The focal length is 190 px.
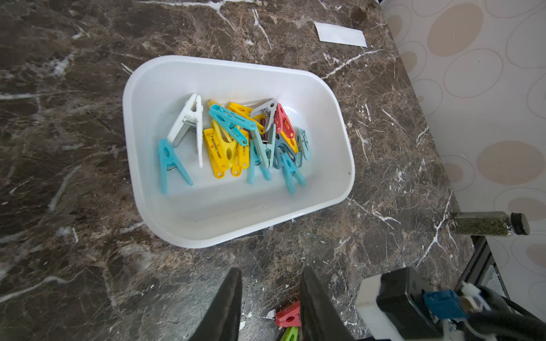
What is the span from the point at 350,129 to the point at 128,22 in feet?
1.193

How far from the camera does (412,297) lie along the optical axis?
0.126 metres

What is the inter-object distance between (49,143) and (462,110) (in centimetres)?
80.0

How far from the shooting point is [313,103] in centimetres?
28.1

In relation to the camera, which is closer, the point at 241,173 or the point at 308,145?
the point at 241,173

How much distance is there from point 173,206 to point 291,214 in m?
0.125

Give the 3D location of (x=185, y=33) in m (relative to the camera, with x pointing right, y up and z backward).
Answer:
(-0.113, 0.171, -0.254)

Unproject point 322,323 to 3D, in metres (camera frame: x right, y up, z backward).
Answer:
(0.017, -0.047, -0.062)

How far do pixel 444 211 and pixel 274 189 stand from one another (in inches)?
18.44

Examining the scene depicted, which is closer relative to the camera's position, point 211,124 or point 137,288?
point 137,288

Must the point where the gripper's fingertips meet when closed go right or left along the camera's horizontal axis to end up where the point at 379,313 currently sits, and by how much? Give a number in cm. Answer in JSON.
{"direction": "right", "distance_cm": 7.9}

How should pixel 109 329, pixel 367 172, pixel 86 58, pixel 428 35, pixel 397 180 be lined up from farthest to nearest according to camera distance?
pixel 428 35
pixel 397 180
pixel 367 172
pixel 86 58
pixel 109 329

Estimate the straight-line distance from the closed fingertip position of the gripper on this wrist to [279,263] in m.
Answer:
0.167

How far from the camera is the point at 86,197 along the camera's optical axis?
177 millimetres

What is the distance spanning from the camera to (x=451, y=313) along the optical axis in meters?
0.119

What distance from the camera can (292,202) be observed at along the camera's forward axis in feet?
0.848

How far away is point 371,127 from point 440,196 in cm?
26.4

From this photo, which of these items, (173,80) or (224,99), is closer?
(173,80)

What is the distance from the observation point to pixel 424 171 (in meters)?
0.459

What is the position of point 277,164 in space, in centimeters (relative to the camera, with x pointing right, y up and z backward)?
(1.0, 0.8, -26.8)

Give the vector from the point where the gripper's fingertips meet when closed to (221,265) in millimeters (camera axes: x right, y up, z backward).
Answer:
(-56, -51, -123)

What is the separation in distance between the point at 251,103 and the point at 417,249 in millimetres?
423

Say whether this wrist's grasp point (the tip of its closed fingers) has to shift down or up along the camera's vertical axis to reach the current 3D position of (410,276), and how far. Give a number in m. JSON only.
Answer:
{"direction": "down", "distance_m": 0.020}

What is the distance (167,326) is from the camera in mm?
185

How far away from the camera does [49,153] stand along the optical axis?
0.172 m

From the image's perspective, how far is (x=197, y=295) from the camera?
0.202 m

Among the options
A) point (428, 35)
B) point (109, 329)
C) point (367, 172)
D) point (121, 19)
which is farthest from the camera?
point (428, 35)
